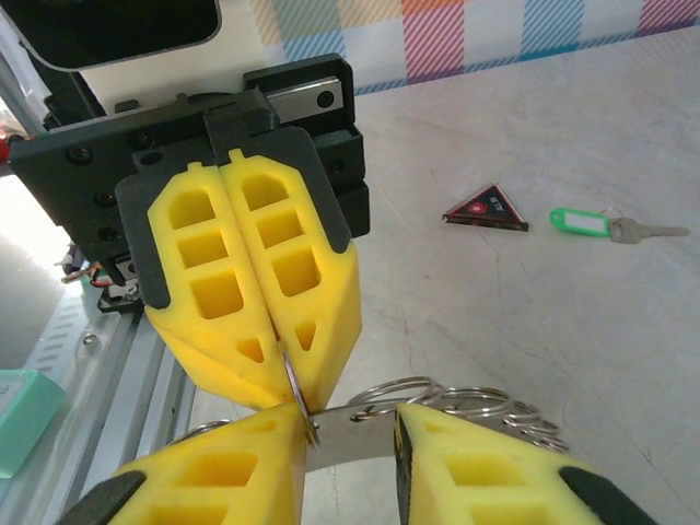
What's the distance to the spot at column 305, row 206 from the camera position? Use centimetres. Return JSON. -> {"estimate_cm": 10.9}
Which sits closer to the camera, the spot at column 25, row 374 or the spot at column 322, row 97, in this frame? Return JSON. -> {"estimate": "spot at column 322, row 97"}
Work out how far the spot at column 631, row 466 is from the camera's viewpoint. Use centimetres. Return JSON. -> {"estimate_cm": 21.4}
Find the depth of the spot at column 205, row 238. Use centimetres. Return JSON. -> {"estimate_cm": 10.4}
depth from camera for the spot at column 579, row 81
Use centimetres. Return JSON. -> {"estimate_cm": 52.4}
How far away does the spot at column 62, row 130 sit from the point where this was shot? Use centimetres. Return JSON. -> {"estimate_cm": 11.7}
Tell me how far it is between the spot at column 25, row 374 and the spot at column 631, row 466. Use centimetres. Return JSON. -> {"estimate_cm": 36.6}
